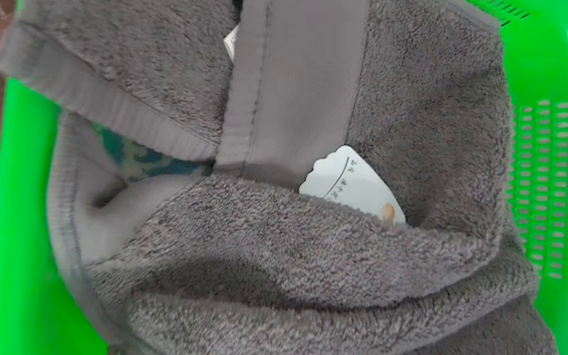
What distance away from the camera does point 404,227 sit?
18.6cm

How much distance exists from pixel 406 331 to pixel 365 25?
0.154 m

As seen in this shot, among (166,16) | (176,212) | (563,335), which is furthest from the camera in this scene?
(563,335)

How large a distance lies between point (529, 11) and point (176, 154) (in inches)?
10.61

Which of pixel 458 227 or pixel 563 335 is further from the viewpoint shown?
pixel 563 335

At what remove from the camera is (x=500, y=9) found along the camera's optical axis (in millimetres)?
279

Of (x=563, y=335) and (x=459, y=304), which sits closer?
(x=459, y=304)

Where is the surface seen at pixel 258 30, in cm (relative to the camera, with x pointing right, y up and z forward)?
(-1.4, 7.1, 19.1)

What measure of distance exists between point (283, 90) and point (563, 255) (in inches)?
9.87

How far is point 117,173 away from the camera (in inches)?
6.42

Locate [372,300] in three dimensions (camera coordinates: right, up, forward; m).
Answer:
(0.043, -0.057, 0.193)

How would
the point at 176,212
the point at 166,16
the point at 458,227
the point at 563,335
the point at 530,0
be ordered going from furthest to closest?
the point at 563,335, the point at 530,0, the point at 458,227, the point at 176,212, the point at 166,16

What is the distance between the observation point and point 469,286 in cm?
21.9

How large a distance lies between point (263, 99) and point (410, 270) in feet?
0.358

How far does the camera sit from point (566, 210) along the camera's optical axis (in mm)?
301

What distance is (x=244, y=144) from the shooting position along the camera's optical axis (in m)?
0.198

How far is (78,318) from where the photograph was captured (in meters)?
0.165

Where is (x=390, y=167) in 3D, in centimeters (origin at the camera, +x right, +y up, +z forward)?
(6.2, 0.6, 23.0)

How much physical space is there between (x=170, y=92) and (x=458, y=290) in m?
0.182

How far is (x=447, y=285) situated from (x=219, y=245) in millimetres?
126

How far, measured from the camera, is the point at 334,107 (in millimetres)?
211

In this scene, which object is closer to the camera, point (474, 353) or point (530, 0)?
point (474, 353)

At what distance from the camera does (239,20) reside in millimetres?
191
